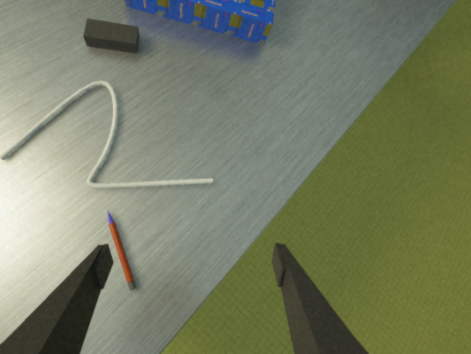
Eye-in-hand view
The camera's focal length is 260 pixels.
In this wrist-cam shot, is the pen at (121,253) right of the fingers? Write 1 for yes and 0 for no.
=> 0
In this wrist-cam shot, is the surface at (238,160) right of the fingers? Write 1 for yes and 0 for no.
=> 1
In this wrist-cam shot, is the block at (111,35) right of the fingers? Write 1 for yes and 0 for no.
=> 0
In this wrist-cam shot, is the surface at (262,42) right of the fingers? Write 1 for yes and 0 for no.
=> 1
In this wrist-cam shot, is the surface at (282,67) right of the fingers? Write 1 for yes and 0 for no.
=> 1
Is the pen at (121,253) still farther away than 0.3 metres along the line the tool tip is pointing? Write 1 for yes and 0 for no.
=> 0
